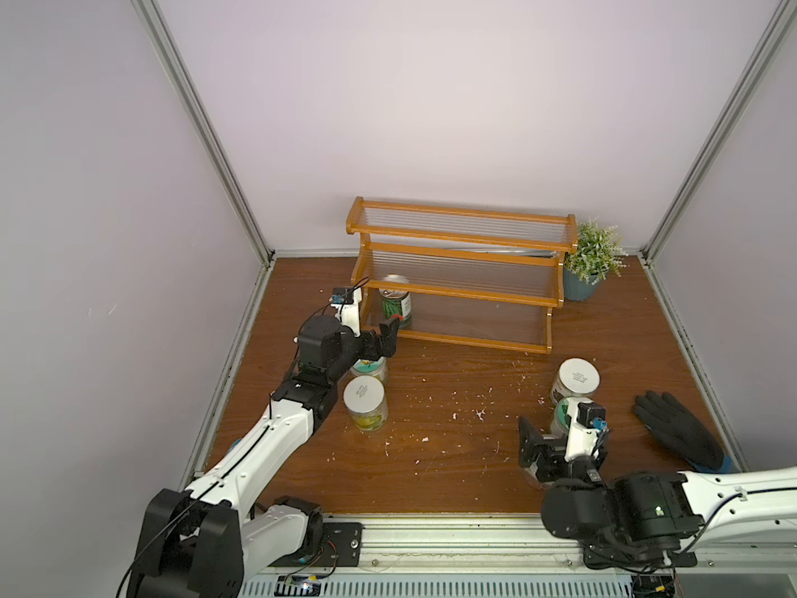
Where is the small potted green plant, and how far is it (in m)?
(599, 256), 0.981 m
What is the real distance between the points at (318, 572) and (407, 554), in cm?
16.3
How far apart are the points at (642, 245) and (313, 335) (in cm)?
107.7
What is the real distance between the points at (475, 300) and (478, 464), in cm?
35.0
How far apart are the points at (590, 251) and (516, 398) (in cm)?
39.9
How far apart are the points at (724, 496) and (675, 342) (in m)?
0.672
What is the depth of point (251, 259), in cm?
122.8
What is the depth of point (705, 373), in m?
1.028
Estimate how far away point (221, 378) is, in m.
1.036
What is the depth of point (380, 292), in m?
0.968
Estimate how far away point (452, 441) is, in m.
0.878
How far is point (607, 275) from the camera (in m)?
1.023
